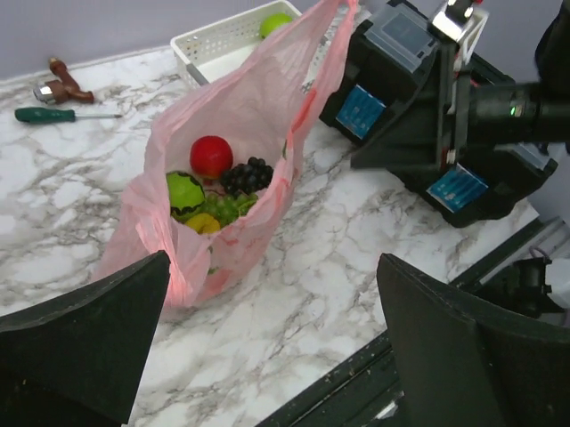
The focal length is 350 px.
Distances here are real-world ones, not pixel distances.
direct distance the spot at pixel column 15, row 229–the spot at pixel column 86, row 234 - 10.0 centimetres
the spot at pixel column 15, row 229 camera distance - 52.4 centimetres
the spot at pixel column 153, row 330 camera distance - 13.5 centimetres
